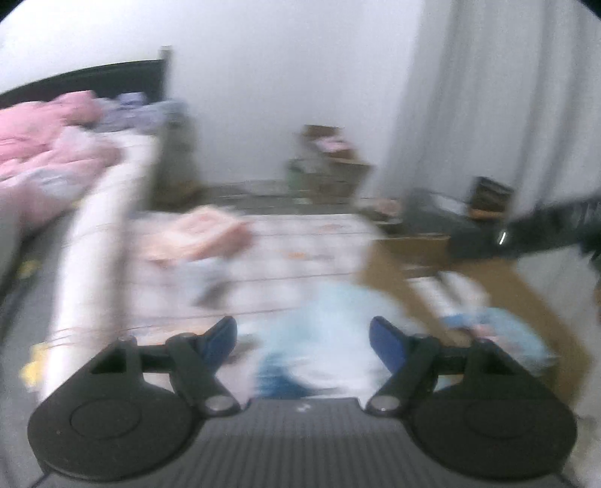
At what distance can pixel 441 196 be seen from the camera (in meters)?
1.297

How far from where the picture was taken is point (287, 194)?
1.912 m

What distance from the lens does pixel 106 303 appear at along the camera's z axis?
11.73 inches

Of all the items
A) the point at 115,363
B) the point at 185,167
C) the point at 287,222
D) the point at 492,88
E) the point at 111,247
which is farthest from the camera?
the point at 185,167

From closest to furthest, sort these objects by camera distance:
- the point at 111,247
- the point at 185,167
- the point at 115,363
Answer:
the point at 115,363 → the point at 111,247 → the point at 185,167

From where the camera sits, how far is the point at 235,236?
515mm

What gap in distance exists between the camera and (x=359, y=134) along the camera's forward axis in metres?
1.762

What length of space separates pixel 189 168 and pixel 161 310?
166.7 cm

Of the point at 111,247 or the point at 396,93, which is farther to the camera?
the point at 396,93

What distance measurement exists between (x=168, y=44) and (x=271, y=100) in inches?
32.39

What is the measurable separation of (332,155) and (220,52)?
1019 millimetres

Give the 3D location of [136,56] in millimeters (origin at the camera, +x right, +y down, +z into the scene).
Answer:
(-1058, -1264, 1191)

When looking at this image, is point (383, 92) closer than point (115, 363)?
No

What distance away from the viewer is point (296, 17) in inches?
52.66

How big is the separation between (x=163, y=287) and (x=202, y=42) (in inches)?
66.85

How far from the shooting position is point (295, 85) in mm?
1651

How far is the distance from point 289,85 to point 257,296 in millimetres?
1716

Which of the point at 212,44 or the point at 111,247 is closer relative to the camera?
the point at 111,247

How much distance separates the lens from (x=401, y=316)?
305mm

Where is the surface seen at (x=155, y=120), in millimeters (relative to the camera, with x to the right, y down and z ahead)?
(-725, -664, 1118)

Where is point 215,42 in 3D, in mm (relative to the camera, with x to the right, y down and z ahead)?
(-559, -1344, 1321)

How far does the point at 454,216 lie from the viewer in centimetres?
109.6

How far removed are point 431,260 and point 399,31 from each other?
5.203ft
